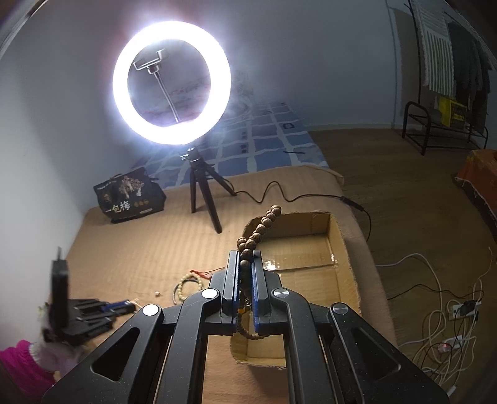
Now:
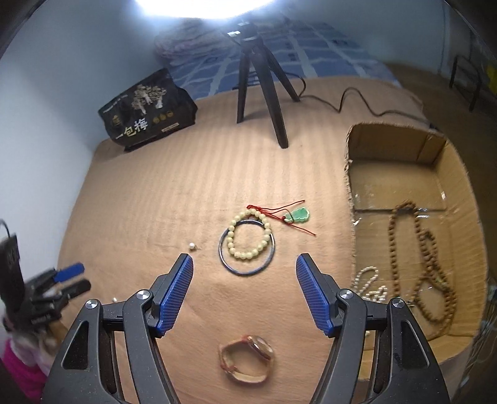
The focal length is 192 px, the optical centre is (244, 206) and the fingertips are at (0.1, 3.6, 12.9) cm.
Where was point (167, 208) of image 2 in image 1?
[142, 270]
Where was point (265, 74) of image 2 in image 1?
[204, 184]
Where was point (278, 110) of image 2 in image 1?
[213, 208]
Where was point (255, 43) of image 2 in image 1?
[198, 163]
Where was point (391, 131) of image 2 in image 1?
[281, 218]
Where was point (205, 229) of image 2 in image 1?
[165, 284]
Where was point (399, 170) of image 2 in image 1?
[294, 242]
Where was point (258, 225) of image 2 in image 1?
[195, 282]
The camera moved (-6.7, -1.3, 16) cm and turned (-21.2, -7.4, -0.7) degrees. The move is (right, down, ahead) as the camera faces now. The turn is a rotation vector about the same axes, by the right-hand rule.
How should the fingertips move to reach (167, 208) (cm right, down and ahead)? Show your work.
Match in image 1: (142, 270)
Lens distortion: too large to triangulate
Depth by eye ≈ 30.0 cm
Right of the camera ≈ -12.7 cm
Down from the camera ≈ 0.4 cm
Offset = (right, down, depth) - fingertips = (-12.7, 0.4, 30.0) - (0.1, 3.6, 12.9) = (-12.8, -3.2, 17.1) cm
Between the fingers? no
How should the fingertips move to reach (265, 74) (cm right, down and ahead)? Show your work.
Match in image 1: (204, 184)
Lens distortion: too large to triangulate
Depth by eye ≈ 22.3 cm
Right of the camera ≈ 2.9 cm
Down from the camera ≈ -18.8 cm
Offset = (right, down, depth) - fingertips = (2.9, -18.8, 22.3) - (0.1, 3.6, 12.9) = (2.8, -22.4, 9.4) cm
Between the fingers? no
